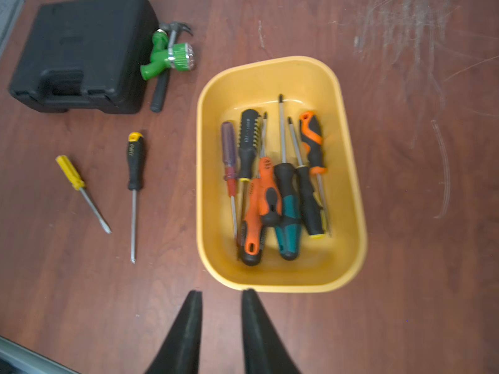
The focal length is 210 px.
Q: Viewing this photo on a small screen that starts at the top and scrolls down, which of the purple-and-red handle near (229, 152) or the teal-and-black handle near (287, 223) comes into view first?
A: The purple-and-red handle
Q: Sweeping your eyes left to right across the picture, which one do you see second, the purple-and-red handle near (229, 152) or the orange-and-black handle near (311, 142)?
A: The orange-and-black handle
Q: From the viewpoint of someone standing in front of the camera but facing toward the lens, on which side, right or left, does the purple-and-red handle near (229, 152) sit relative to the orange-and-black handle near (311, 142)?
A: Right
